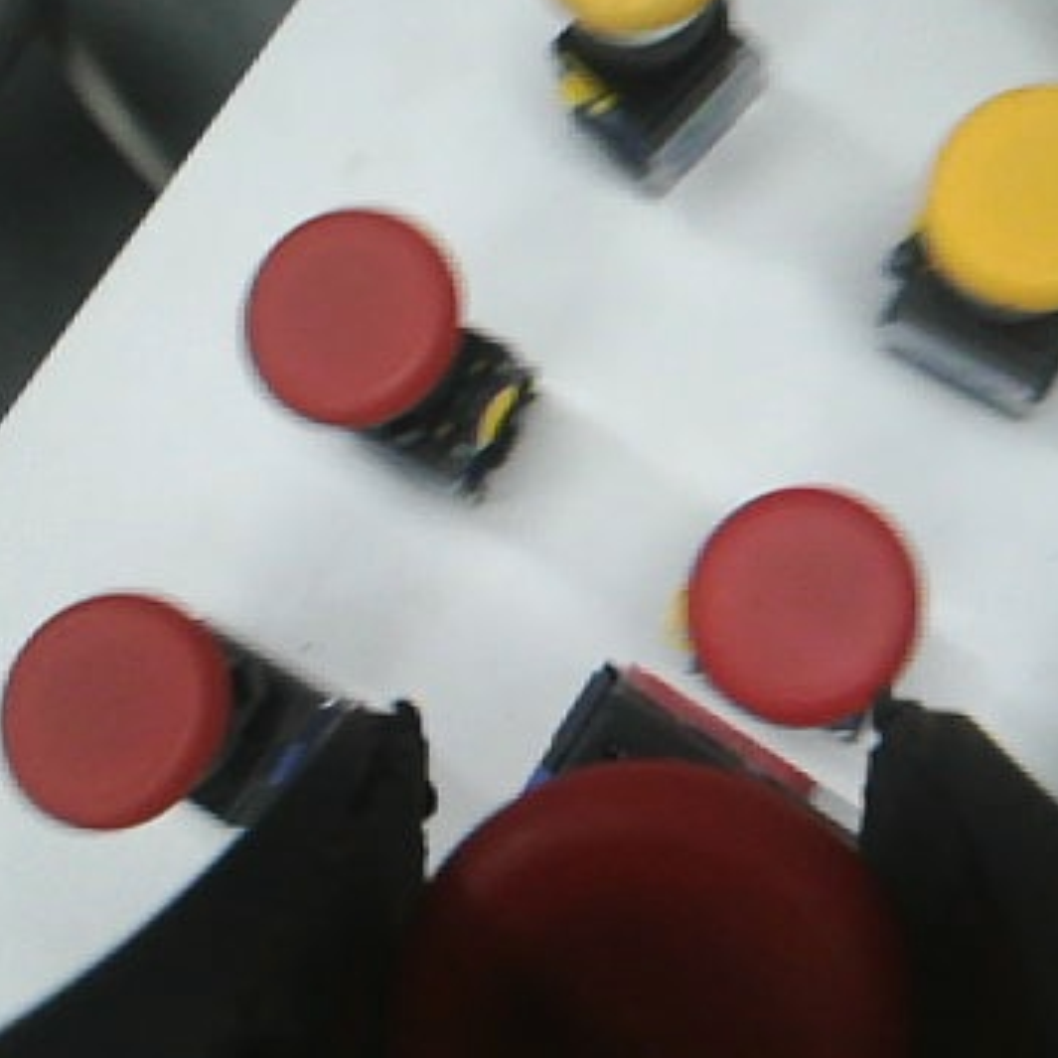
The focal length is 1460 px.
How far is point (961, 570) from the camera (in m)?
0.304
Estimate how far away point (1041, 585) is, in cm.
30.2
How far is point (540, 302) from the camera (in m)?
0.326
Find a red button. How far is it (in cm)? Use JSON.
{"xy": [648, 1005], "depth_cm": 10.1}
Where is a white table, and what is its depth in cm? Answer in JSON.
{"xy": [585, 397], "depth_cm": 32.1}
